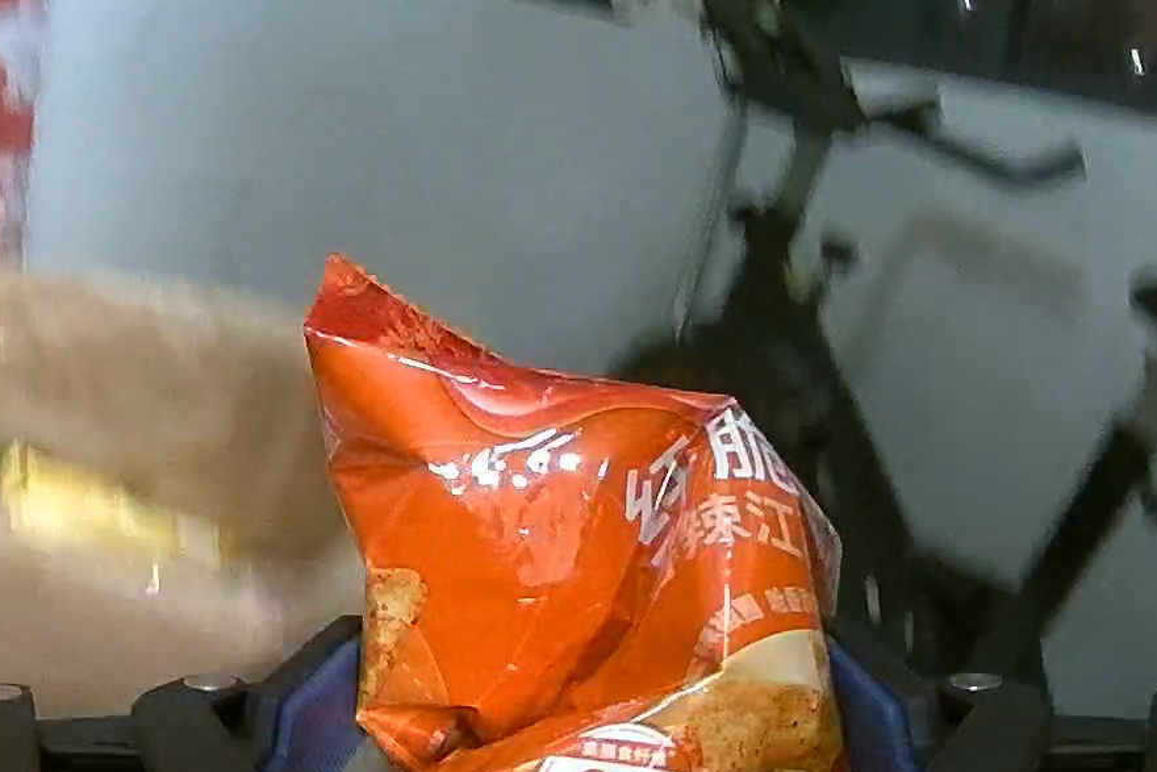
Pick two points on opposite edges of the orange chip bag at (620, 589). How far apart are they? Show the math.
True span: about 6.0 cm
Edge pixels: (365, 612), (836, 570)
Apparent span = sqrt((836 - 365)^2 + (612 - 570)^2) = 473 px
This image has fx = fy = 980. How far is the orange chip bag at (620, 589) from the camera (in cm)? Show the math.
Depth = focal length * true span / apparent span = 980 * 6.0 / 473 = 12.4 cm
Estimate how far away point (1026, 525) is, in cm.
122.8
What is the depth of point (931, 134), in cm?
129.7
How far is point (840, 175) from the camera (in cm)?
149.0
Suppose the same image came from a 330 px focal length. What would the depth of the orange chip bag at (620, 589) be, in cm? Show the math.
Depth = focal length * true span / apparent span = 330 * 6.0 / 473 = 4.2 cm
